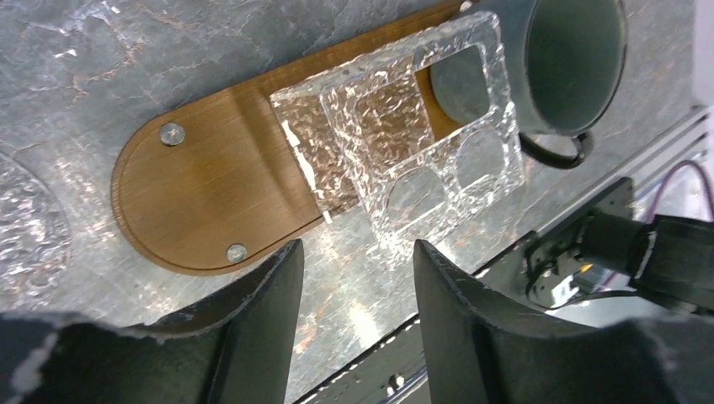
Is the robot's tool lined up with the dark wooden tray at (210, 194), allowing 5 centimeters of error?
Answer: no
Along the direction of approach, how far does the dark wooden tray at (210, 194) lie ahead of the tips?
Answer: 2.3 inches
